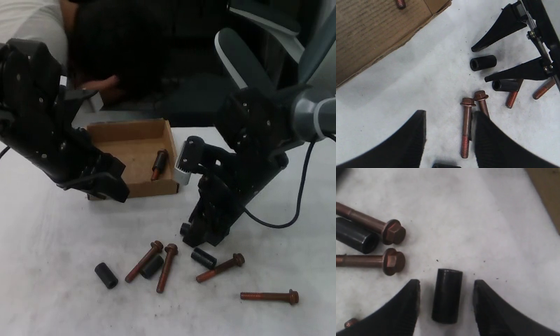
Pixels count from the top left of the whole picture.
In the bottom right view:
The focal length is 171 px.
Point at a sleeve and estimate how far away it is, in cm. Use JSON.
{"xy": [447, 296], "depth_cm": 12.0}
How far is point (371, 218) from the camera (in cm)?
13.0
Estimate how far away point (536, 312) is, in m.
0.123
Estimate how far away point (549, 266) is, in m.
0.125
